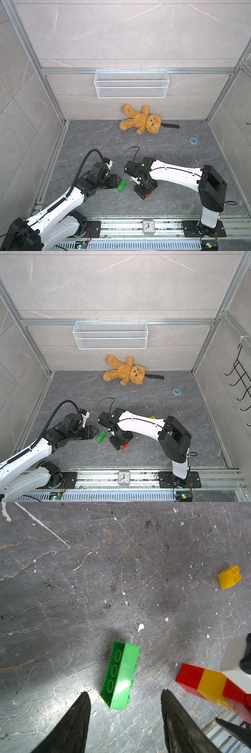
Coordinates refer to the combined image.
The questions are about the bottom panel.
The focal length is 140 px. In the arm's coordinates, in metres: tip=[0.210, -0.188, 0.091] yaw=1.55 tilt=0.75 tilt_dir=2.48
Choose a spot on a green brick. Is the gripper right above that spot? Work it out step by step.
Green brick: at (120, 676)
Going straight down, the gripper lands at: (93, 675)
Error right in the picture ≈ 0.020 m
Error up in the picture ≈ 0.004 m
Picture right, in the arm's axes = (cos(yaw), sin(yaw)) = (cos(1.55), sin(1.55)) = (0.021, 1.000)
Picture up, in the arm's axes = (-sin(yaw), cos(yaw)) = (-1.000, 0.021)
Move = error right × picture right + error up × picture up = 0.020 × (0.021, 1.000) + 0.004 × (-1.000, 0.021) = (-0.004, 0.020) m
Target = tip + move = (0.210, -0.188) + (-0.004, 0.020) = (0.206, -0.168) m
Length of the move = √((-0.004)² + 0.020²) = 0.02040 m
Lined up (within 0.02 m)? 0.02040 ≥ 0.02, so no
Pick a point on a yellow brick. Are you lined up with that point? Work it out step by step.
Yellow brick: at (229, 577)
Going straight down, the gripper lands at: (93, 675)
Error right in the picture ≈ 0.273 m
Error up in the picture ≈ 0.158 m
Picture right, in the arm's axes = (cos(yaw), sin(yaw)) = (cos(1.55), sin(1.55)) = (0.021, 1.000)
Picture up, in the arm's axes = (-sin(yaw), cos(yaw)) = (-1.000, 0.021)
Move = error right × picture right + error up × picture up = 0.273 × (0.021, 1.000) + 0.158 × (-1.000, 0.021) = (-0.152, 0.276) m
Target = tip + move = (0.210, -0.188) + (-0.152, 0.276) = (0.058, 0.088) m
Length of the move = √((-0.152)² + 0.276²) = 0.315 m
Lined up (within 0.02 m)? 0.315 ≥ 0.02, so no
